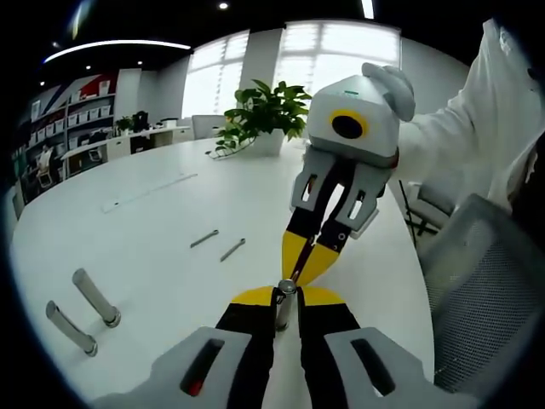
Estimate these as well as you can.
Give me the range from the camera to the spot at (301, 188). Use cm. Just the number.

15.6

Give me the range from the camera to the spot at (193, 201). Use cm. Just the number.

33.0

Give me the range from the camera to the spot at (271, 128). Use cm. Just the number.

69.9

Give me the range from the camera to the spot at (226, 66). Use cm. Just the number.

247.6

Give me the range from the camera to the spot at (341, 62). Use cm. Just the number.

177.1

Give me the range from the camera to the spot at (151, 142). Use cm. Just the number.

273.6

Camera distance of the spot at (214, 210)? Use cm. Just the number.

31.1

